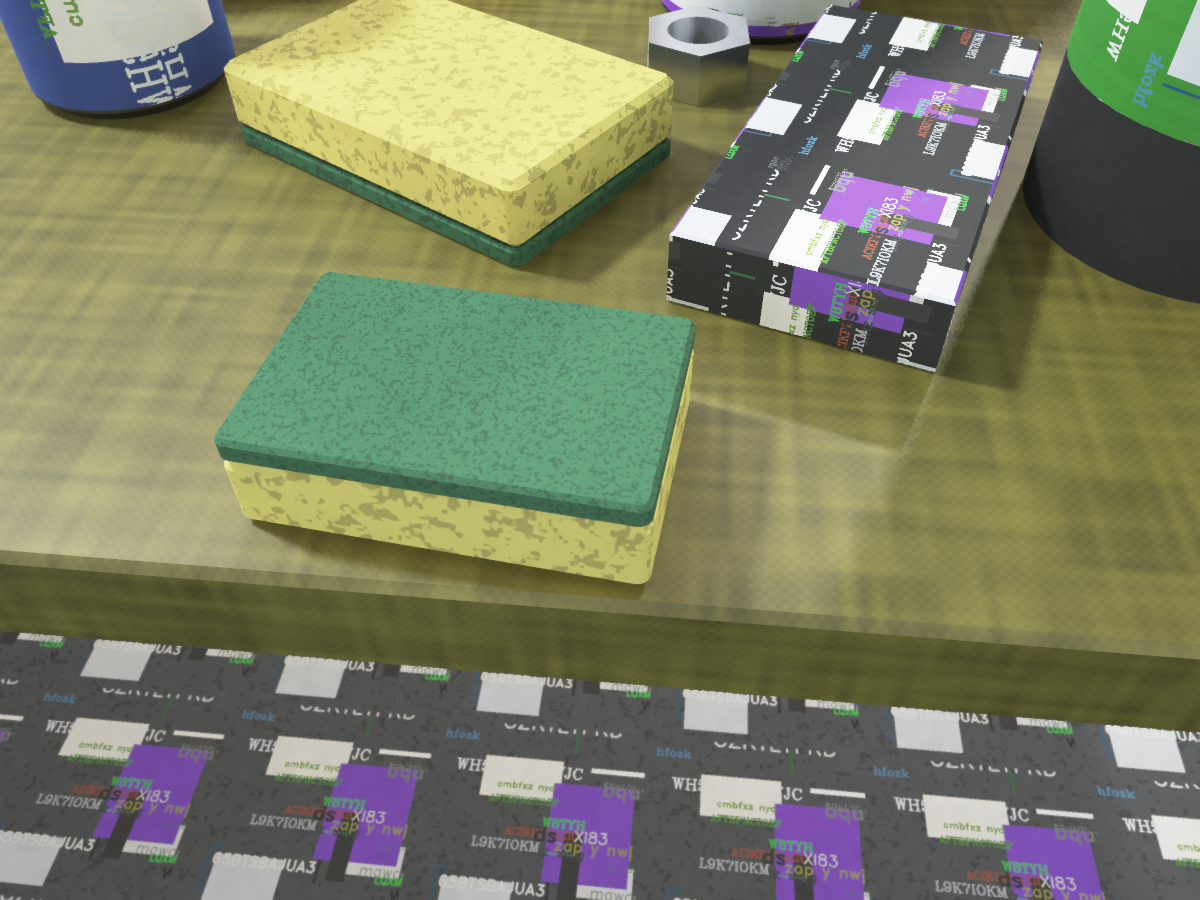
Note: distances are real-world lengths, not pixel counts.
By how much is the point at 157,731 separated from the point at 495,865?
354 millimetres

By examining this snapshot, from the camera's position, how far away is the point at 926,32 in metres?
0.317

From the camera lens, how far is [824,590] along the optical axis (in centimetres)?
19.7

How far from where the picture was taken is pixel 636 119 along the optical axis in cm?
28.2

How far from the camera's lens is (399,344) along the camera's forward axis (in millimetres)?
211

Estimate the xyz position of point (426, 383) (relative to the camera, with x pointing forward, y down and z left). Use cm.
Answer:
(20.3, -1.3, 3.5)

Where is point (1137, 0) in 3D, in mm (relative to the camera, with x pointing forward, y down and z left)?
(231, -102, -122)

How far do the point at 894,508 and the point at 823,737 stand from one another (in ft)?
2.631

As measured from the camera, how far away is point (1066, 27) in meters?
0.367

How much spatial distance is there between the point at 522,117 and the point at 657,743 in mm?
775

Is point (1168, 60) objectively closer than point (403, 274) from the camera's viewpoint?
Yes

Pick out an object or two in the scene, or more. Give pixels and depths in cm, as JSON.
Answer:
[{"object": "box", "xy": [859, 186], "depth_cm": 25.7}, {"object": "sponge", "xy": [456, 119], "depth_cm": 27.3}]

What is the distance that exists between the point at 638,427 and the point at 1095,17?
16.1 centimetres

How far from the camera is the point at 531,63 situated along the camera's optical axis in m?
0.295

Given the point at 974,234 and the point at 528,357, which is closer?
the point at 528,357

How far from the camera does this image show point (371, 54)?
0.983 feet

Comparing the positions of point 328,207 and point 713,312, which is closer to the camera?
point 713,312

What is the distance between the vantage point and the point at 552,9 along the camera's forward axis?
1.249 ft
